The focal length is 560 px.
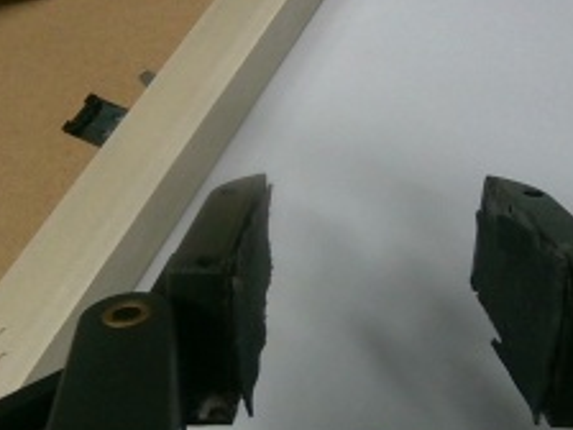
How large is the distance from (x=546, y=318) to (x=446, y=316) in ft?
0.203

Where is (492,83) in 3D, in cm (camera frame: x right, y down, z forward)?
(6.3, -4.0, 16.5)

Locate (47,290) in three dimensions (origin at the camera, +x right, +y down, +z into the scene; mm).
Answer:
(-57, 18, 138)

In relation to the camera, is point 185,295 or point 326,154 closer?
point 185,295

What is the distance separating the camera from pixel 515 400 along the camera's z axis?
126mm

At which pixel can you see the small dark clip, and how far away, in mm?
(90, 119), 165 mm

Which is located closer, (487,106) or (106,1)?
(487,106)

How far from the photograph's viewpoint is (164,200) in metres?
0.151

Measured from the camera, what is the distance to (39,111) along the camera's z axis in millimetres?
170

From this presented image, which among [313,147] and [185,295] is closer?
[185,295]

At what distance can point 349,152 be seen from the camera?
0.162 m

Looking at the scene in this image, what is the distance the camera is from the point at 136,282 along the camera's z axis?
0.151 metres

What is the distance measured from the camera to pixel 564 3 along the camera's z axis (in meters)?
0.175

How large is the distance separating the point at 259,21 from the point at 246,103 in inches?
0.98

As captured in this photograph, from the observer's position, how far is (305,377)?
0.446 ft

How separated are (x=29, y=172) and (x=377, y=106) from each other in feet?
0.337

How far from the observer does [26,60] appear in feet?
0.594
